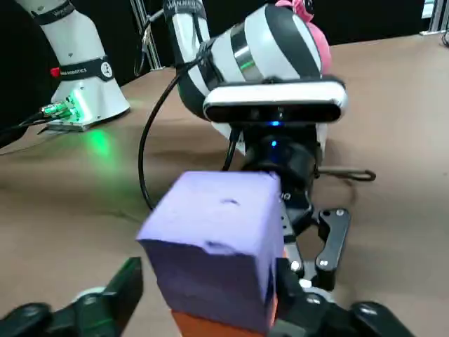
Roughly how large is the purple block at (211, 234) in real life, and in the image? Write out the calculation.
Actual size ≈ 7.2 cm
Edge pixels: (197, 316), (223, 173)
Size in the image = √((223 − 197)² + (316 − 173)²) = 145 px
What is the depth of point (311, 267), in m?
0.181
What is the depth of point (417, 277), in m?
0.212
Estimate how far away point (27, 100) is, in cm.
70.4
